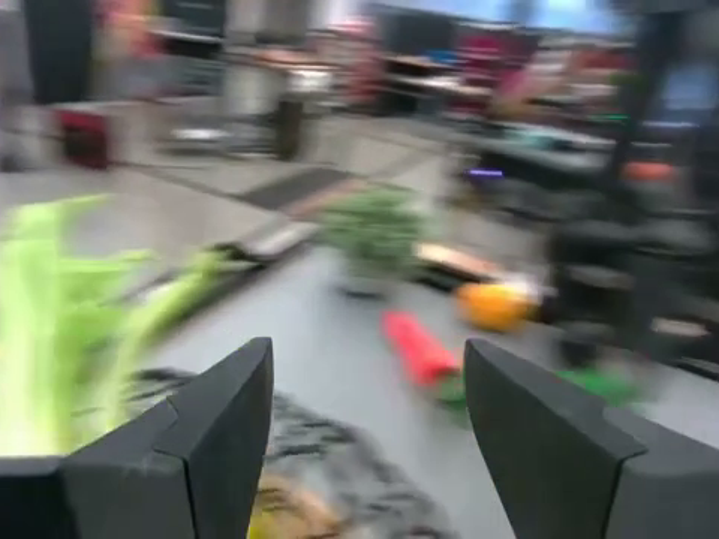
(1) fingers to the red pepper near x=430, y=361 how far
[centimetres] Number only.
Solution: 38.1
